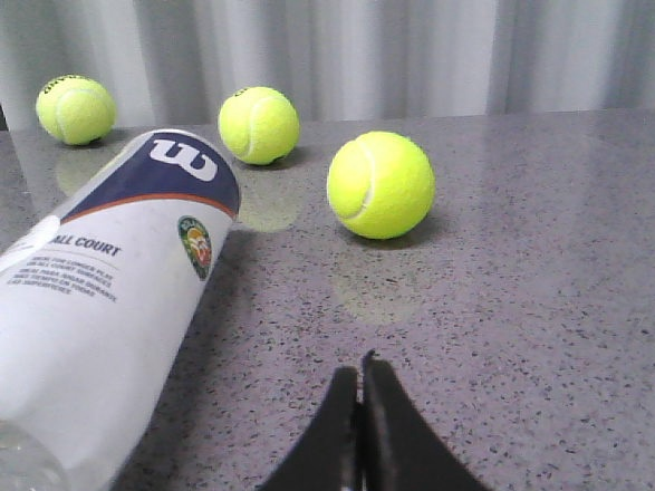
<question>How much left-right adjustment before the fingers are lined up with the can at (x=106, y=336)?</question>
<answer>Left: 8.0 cm.</answer>
<question>How far ahead, along the approach direction, is the can at (x=106, y=336) from the gripper fingers?</question>
<answer>Roughly 5.4 cm.</answer>
